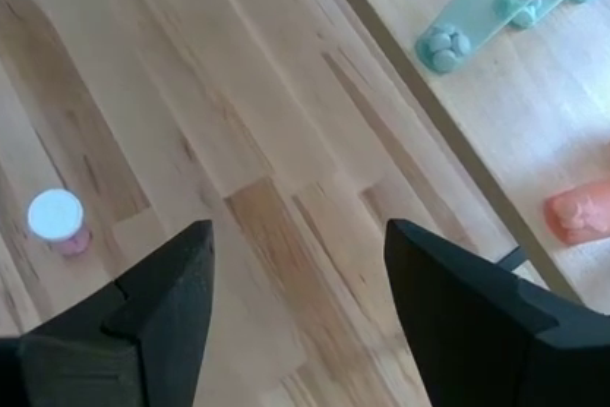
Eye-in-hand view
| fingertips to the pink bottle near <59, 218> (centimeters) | 17.4 |
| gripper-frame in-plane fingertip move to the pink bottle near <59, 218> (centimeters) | left by 11.5, then down by 5.8 |
